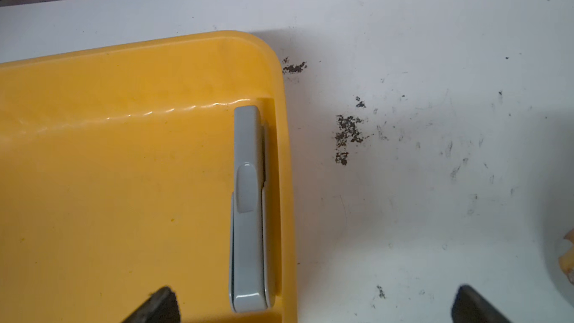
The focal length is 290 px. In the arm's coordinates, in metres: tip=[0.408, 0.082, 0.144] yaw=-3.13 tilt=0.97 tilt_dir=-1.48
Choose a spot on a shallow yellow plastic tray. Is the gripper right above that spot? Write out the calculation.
Shallow yellow plastic tray: at (72, 154)
Spot straight below the gripper: (334, 303)
Offset right in the image: about -0.249 m
Offset up in the image: about 0.114 m
Image right, in the arm's axes = (cos(yaw), sin(yaw)) = (cos(-3.13), sin(-3.13)) = (-1.000, -0.012)
Image up, in the arm's axes = (-sin(yaw), cos(yaw)) = (0.012, -1.000)
Move = offset right * image right + offset up * image up = -0.249 * (-1.000, -0.012) + 0.114 * (0.012, -1.000) = (0.250, -0.111) m
New position = tip + move = (0.408, 0.082) + (0.250, -0.111) = (0.658, -0.029) m
Distance to move = sqrt(0.250^2 + (-0.111)^2) = 0.274 m
Lined up (within 0.02 m)? 0.274 >= 0.02, so no
